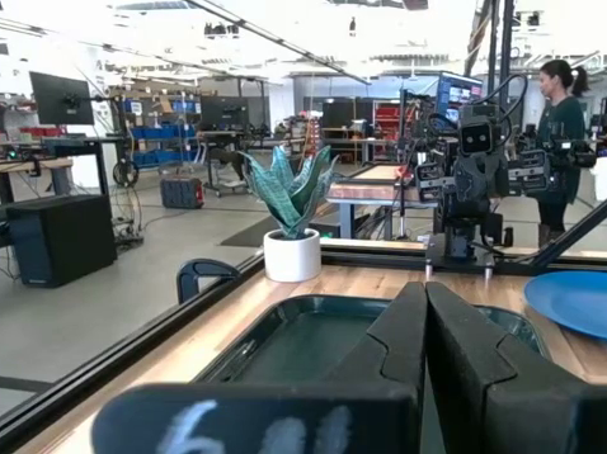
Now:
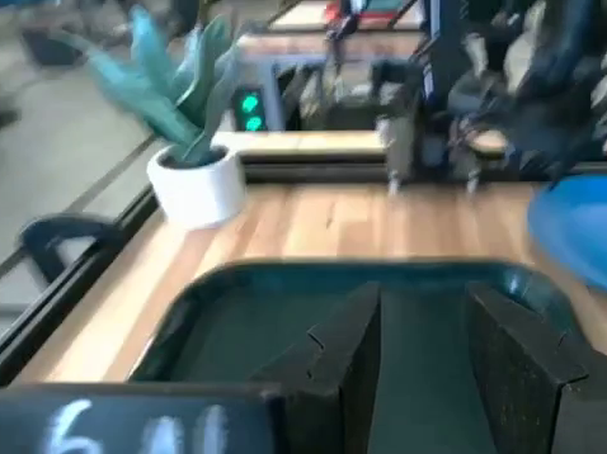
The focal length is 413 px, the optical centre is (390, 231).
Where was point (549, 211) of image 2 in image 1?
[543, 289]
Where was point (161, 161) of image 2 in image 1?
[272, 236]
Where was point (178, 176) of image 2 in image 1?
[281, 244]
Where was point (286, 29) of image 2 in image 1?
[364, 181]
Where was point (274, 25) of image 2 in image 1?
[355, 179]
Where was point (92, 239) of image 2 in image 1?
[219, 277]
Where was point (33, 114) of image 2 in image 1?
[154, 241]
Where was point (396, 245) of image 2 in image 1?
hidden
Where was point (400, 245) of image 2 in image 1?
hidden
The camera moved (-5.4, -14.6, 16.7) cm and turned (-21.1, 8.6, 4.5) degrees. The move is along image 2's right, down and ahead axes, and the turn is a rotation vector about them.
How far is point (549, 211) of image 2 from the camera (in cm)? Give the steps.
In image 1: (543, 289)
Lens distortion: small
Corrected for the turn = (543, 289) rotated by (21.1, -8.6, -4.5) degrees = (476, 126)
Disparity in y = 126 - 211 = -85 px
Pixels from centre = 126 - 231 = -105 px
Depth = (focal length * move down - pixels from centre * move ahead) / disparity = (413 * (-14.6) - (-105) * 16.7) / (-85) = (-6029.8 - (-1753.5)) / (-85) = -4276.3 / (-85) = 50.3 cm
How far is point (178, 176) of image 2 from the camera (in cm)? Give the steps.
In image 1: (281, 244)
Lens distortion: small
Corrected for the turn = (281, 244) rotated by (21.1, -8.6, -4.5) degrees = (197, 95)
Disparity in y = 95 - 176 = -81 px
Pixels from centre = 95 - 231 = -136 px
Depth = (focal length * move down - pixels from centre * move ahead) / disparity = (413 * (-14.6) - (-136) * 16.7) / (-81) = (-6029.8 - (-2271.2)) / (-81) = -3758.6 / (-81) = 46.4 cm
